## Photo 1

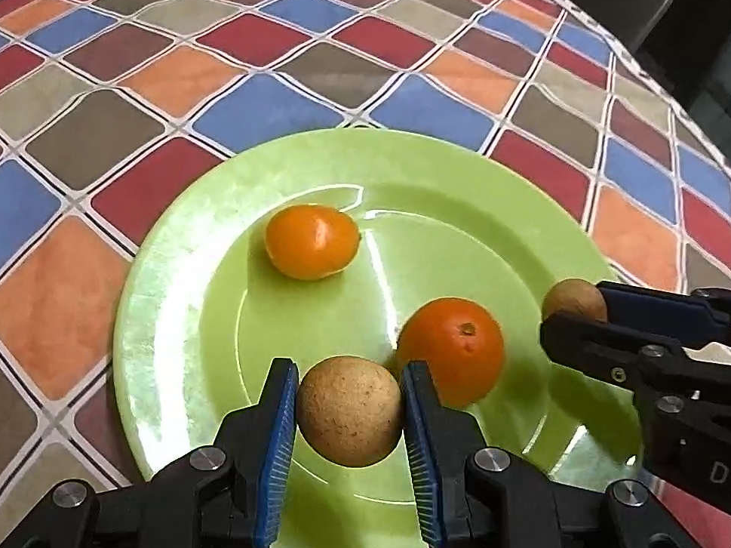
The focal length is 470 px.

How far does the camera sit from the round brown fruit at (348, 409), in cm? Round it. 10 cm.
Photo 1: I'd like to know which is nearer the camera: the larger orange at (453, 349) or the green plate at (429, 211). The larger orange.
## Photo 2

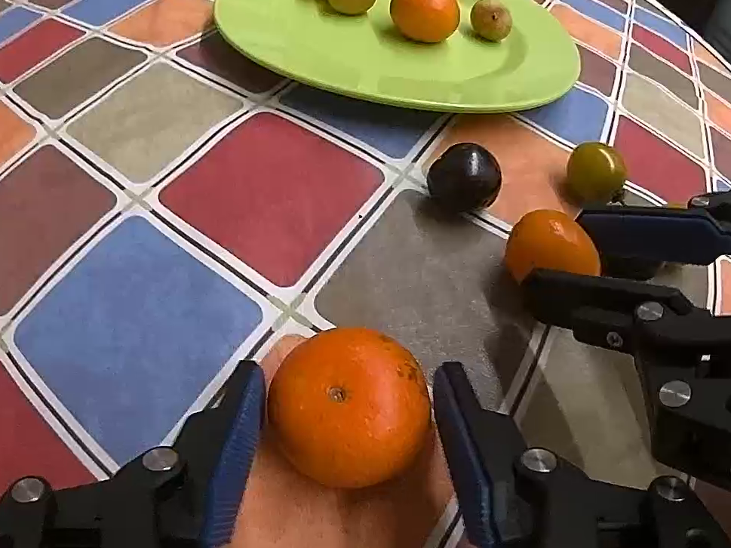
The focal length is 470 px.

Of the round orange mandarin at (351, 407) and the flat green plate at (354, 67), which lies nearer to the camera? The round orange mandarin.
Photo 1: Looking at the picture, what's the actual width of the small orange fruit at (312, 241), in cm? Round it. 4 cm.
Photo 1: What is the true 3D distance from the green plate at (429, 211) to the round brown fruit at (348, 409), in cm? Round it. 14 cm.
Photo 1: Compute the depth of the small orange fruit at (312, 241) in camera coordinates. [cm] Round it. 17 cm.
